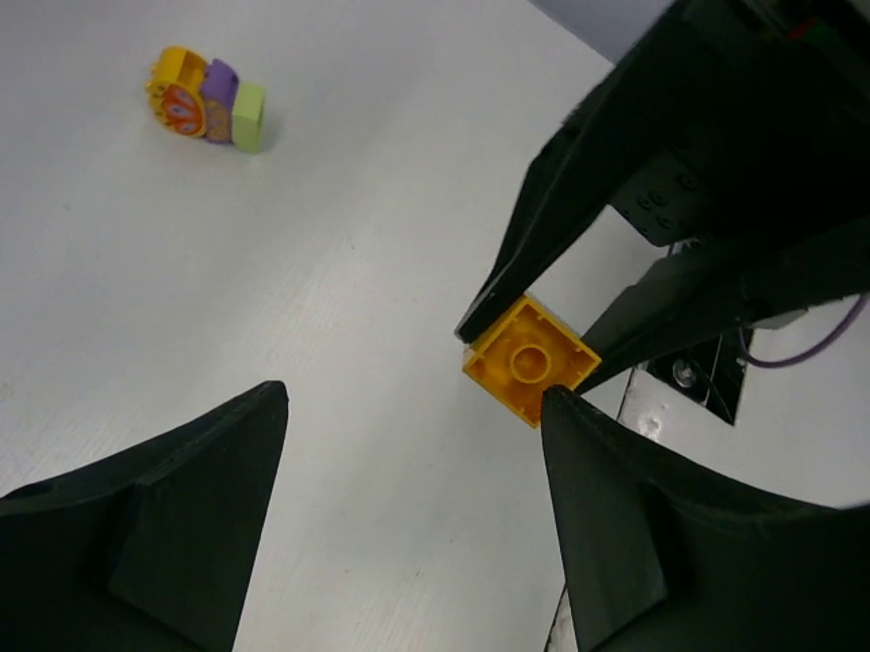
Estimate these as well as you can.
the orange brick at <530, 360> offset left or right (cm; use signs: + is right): +4
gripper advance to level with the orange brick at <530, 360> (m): 0.02
